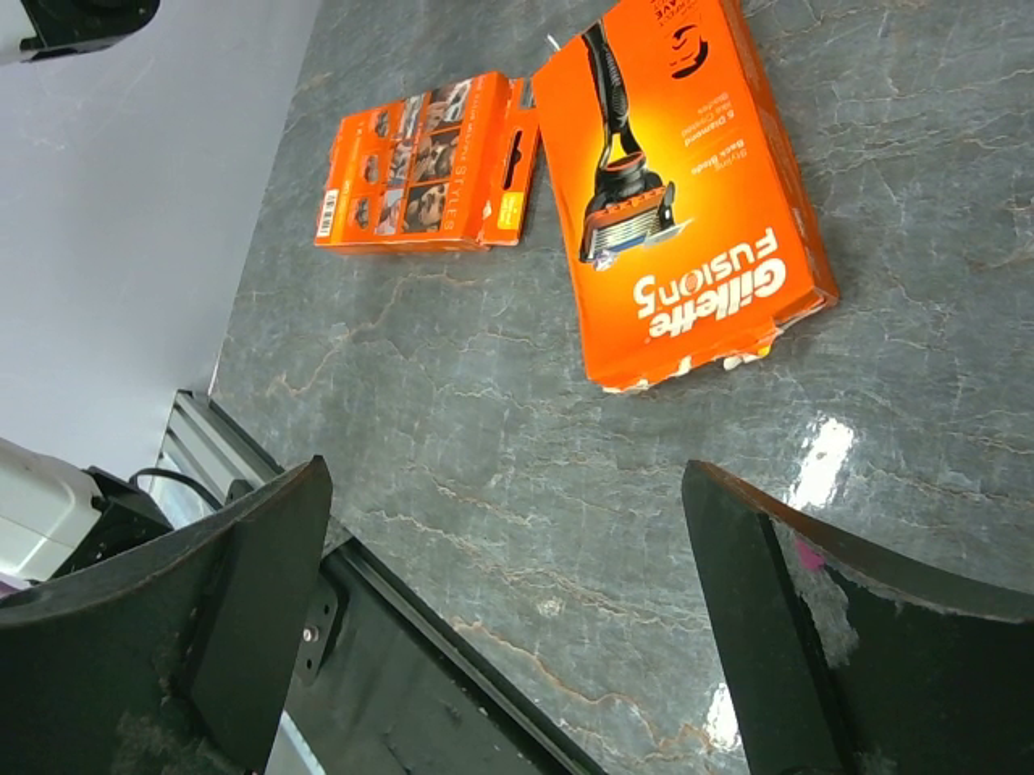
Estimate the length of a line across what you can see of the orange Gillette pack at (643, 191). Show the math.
Physical size ≈ 10.6 cm
Edges: (559, 213), (790, 153)
Size in the image = √((790 - 559)² + (213 - 153)²) = 239 px
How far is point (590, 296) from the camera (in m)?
0.286
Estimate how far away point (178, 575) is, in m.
0.084
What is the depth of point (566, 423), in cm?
31.2
